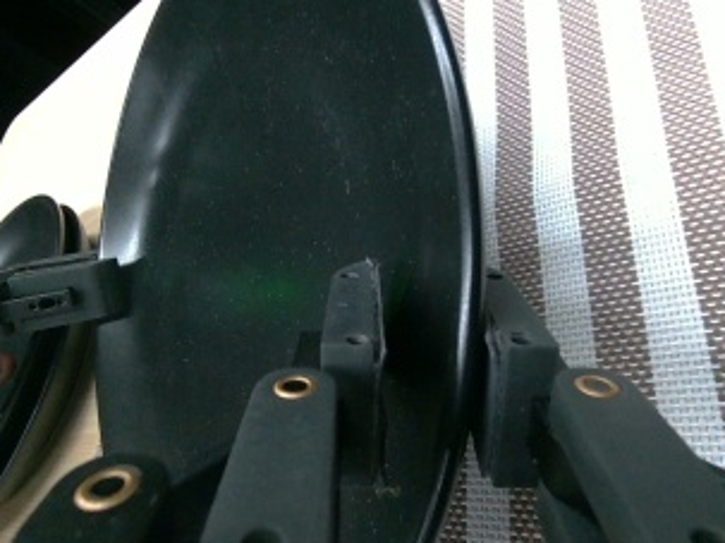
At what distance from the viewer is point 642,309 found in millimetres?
119

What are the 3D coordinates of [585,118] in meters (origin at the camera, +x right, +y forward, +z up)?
(0.063, 0.146, 0.044)

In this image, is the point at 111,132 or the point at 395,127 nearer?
the point at 395,127

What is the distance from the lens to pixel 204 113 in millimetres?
220

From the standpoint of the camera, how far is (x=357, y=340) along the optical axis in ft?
0.251

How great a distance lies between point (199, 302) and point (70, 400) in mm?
128

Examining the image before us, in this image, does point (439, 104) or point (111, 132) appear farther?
point (111, 132)

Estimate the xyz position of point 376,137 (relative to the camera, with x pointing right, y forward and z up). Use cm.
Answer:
(0.4, 12.9, 3.3)

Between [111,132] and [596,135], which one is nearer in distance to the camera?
[596,135]

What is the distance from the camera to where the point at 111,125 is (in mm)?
419

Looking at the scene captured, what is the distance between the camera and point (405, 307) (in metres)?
0.094

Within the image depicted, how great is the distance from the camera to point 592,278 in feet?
0.423

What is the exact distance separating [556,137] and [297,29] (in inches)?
3.48

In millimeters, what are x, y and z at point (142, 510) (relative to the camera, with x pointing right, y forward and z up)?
(-23, 54, -25)

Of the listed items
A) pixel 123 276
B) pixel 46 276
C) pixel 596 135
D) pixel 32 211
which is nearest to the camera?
pixel 596 135

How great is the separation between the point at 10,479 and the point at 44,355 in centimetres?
6.1

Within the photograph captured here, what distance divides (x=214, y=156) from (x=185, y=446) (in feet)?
0.377

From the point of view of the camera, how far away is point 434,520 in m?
0.079

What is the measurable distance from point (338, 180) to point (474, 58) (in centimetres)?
7.2

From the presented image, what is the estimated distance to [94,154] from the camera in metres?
0.419

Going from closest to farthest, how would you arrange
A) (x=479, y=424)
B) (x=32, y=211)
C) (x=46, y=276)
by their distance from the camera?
1. (x=479, y=424)
2. (x=46, y=276)
3. (x=32, y=211)

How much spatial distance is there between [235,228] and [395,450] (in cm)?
13.8

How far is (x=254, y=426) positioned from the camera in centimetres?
6.3
